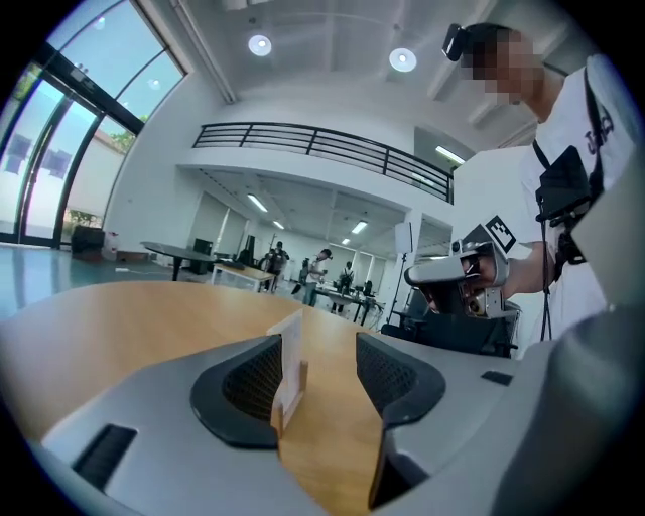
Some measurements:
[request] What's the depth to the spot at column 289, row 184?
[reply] 307.0 centimeters.
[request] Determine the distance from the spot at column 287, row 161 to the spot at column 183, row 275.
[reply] Roughly 329.7 centimeters.
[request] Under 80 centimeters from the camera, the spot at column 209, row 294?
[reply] Yes.
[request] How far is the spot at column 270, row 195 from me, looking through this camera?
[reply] 383.2 centimeters or so.
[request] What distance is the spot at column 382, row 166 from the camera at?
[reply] 236.6 centimeters or so.
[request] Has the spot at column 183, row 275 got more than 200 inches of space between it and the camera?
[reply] No.
